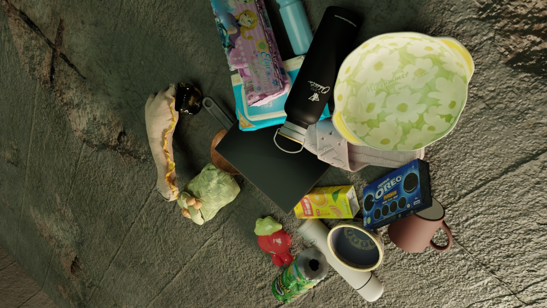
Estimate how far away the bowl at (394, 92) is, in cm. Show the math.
Edges: (333, 92), (467, 91)
True span across the view ≈ 20.8 cm
Span in pixels = √((467 - 333)² + (92 - 91)²) = 134 px
Focal length ≈ 390 px
Distance from the camera = focal length × true span / span in pixels = 390 × 20.8 / 134 = 60.5 cm
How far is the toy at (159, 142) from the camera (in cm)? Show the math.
Edges: (170, 83), (171, 200)
True span across the view ≈ 27.3 cm
Span in pixels = √((171 - 170)² + (200 - 83)²) = 117 px
Distance from the camera = focal length × true span / span in pixels = 390 × 27.3 / 117 = 91.0 cm
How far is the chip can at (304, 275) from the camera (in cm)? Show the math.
Edges: (277, 299), (323, 254)
True span across the view ≈ 14.8 cm
Span in pixels = √((323 - 277)² + (299 - 254)²) = 64 px
Distance from the camera = focal length × true span / span in pixels = 390 × 14.8 / 64 = 90.2 cm
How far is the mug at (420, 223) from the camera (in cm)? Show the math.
Edges: (391, 240), (443, 207)
True span across the view ≈ 10.9 cm
Span in pixels = √((443 - 391)² + (240 - 207)²) = 62 px
Distance from the camera = focal length × true span / span in pixels = 390 × 10.9 / 62 = 68.6 cm
